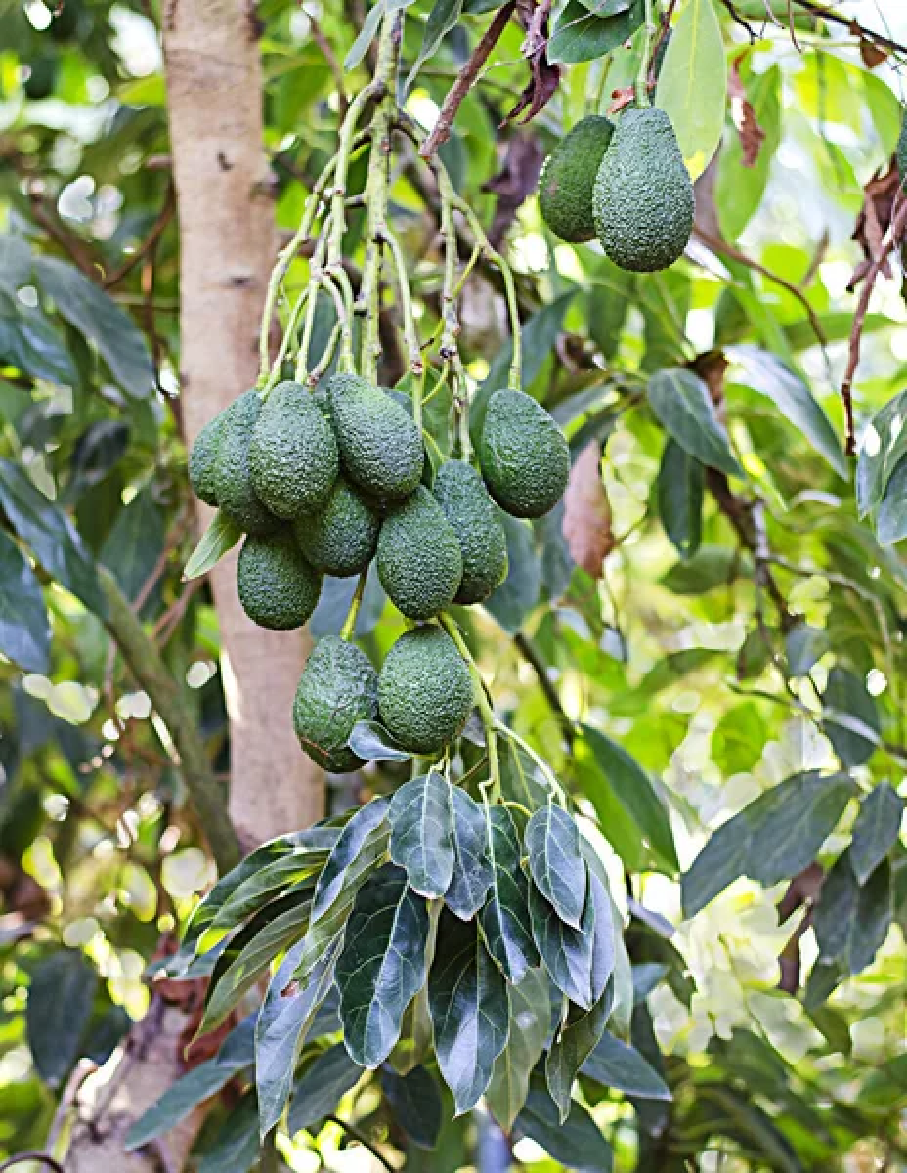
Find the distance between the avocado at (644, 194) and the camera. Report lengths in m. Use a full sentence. The camera is separated from the avocado at (644, 194) by 1.45 m.
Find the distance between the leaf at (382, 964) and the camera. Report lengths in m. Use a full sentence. The camera is separated from the leaf at (382, 964) by 1.46 m.
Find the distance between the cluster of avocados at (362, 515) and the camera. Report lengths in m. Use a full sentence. The camera is separated from the cluster of avocados at (362, 515) by 1.49 m.
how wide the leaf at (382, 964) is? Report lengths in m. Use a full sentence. The width across the leaf at (382, 964) works out to 0.05 m.
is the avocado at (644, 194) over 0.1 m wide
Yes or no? no
